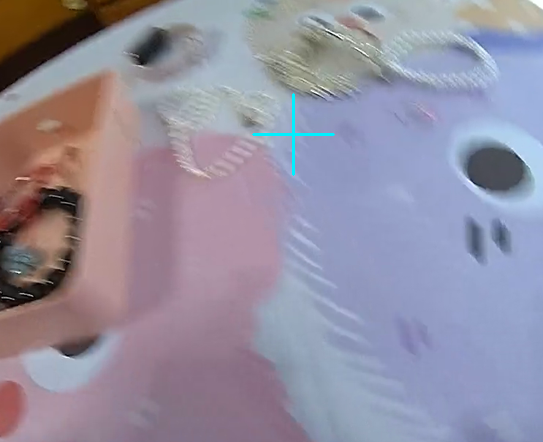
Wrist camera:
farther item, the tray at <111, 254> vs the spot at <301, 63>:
spot at <301, 63>
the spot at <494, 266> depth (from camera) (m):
0.200
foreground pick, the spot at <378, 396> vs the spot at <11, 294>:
spot at <378, 396>
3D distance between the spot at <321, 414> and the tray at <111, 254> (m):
0.134
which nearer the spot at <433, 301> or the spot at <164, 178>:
spot at <433, 301>
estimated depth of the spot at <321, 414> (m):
0.176
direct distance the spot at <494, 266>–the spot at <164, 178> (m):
0.194
